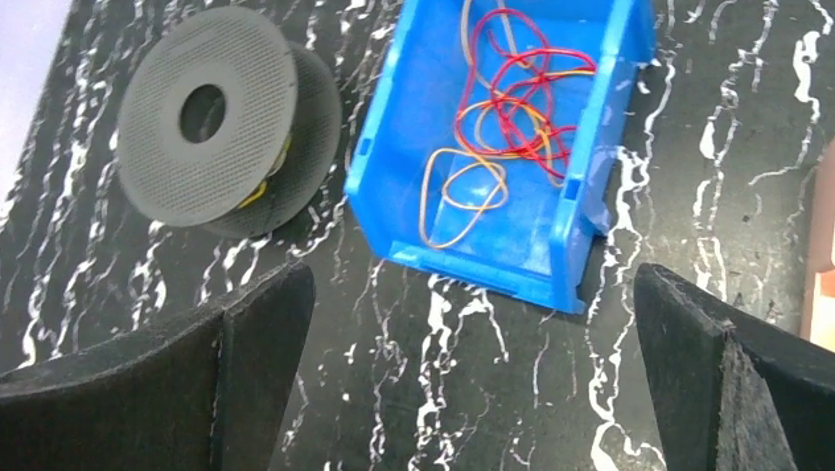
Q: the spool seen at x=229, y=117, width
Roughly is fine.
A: 20 cm
